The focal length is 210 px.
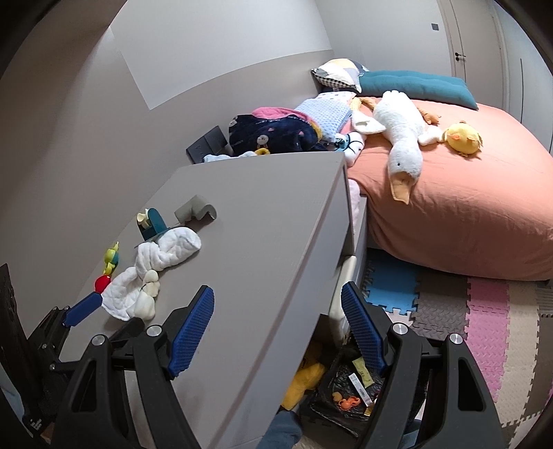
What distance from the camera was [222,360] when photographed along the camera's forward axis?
17.9 cm

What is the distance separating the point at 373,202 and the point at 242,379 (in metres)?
0.72

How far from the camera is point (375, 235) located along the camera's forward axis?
821 millimetres

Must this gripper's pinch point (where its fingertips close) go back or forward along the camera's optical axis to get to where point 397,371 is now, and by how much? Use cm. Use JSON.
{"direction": "back", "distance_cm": 8.0}

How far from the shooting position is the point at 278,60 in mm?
949

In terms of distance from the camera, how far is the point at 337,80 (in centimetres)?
133.1

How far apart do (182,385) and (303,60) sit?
1.81 meters

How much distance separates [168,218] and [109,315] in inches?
9.19

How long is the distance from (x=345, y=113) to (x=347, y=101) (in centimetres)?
42.9

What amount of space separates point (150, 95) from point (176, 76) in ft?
0.40

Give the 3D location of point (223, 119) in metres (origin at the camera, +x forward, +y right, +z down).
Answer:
(0.713, -0.209, -0.434)

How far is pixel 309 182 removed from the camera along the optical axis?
326 millimetres

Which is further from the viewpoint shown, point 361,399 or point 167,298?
point 361,399

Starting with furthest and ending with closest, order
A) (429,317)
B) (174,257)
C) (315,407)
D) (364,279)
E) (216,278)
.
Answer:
(364,279)
(429,317)
(315,407)
(174,257)
(216,278)

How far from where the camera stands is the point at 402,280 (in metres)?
0.87

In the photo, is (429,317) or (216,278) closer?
(216,278)

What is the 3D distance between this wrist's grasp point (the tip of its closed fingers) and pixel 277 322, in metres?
0.09

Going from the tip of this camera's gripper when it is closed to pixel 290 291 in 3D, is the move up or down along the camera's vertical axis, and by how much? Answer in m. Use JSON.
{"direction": "down", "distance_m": 0.025}

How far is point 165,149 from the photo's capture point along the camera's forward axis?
536 millimetres

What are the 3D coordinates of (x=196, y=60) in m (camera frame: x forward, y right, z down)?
(0.528, -0.290, -0.613)

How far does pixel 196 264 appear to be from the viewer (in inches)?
11.07

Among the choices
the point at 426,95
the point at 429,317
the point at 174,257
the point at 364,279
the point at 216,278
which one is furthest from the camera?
the point at 426,95

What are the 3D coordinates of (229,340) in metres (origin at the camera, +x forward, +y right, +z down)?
(0.193, -0.049, 0.109)

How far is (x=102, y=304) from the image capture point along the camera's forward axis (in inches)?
8.47

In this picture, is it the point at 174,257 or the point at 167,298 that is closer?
the point at 167,298

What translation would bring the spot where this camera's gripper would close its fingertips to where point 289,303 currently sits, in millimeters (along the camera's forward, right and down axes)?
(86, 11, 38)

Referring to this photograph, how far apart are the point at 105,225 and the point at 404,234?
3.282 feet
